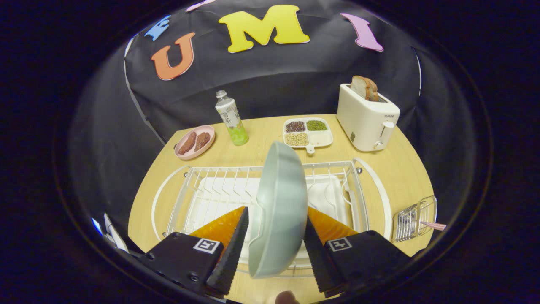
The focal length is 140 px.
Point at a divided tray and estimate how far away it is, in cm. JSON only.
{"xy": [308, 132], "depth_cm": 46.9}
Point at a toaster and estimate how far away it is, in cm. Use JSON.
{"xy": [366, 120], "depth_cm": 28.6}
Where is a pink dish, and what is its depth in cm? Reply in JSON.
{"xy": [195, 142], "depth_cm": 52.6}
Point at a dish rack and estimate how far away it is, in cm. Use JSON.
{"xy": [202, 190], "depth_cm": 33.9}
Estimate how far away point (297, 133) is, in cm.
47.7
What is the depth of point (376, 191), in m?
0.274
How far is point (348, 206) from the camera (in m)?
0.261
